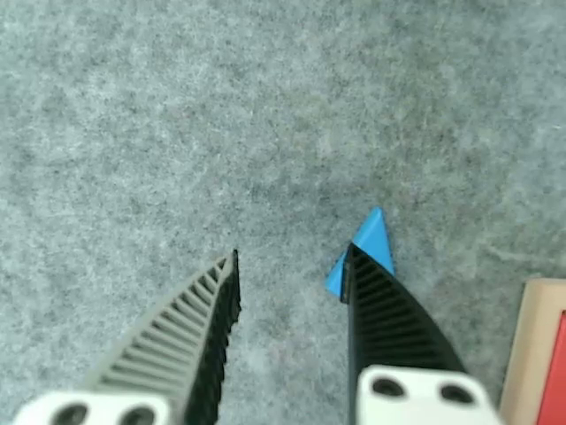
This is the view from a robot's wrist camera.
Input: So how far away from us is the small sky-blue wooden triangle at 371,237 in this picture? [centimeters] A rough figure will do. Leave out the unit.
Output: 14
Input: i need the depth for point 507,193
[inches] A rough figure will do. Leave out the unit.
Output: 6
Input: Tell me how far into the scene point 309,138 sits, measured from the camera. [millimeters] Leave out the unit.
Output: 139
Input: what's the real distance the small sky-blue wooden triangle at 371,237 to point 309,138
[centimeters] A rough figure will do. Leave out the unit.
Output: 4
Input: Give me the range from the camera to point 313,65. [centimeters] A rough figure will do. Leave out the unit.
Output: 14
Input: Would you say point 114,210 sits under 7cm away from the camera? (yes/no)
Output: No
